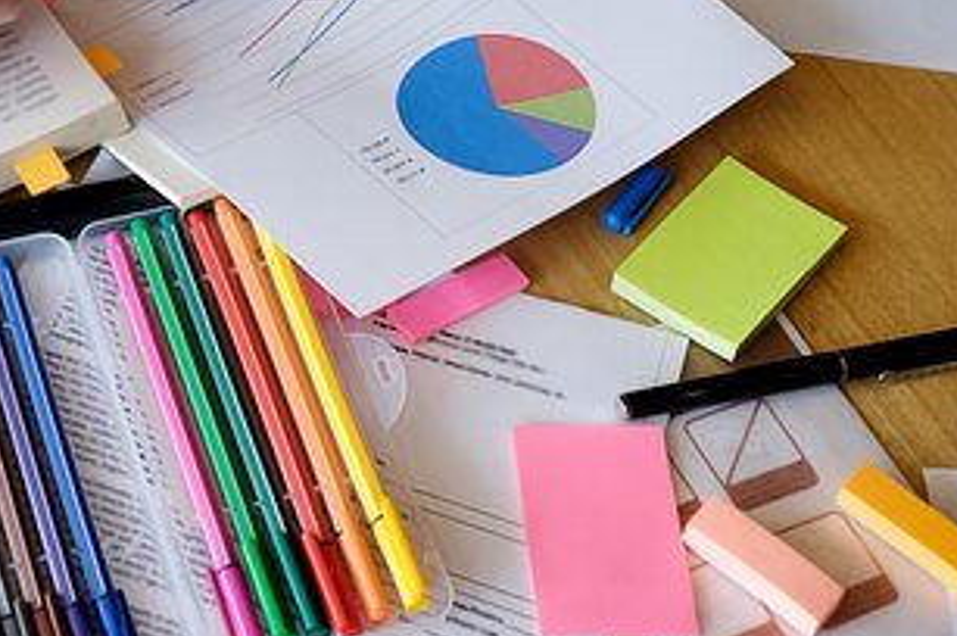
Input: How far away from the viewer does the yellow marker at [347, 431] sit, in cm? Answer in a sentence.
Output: Relative to the camera, the yellow marker at [347, 431] sits at a depth of 99.7 centimetres.
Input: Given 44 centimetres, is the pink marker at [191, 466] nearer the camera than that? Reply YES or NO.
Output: NO
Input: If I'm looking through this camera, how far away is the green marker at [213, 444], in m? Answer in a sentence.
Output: The green marker at [213, 444] sits 1.001 metres from the camera.
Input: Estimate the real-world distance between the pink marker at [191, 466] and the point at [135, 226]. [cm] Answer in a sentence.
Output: Measured in 3D, the distance from the pink marker at [191, 466] to the point at [135, 226] is 10.4 centimetres.
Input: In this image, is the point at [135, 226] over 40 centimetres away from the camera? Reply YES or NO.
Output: YES
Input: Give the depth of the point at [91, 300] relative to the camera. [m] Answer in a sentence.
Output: The point at [91, 300] lies at roughly 1.045 metres from the camera.
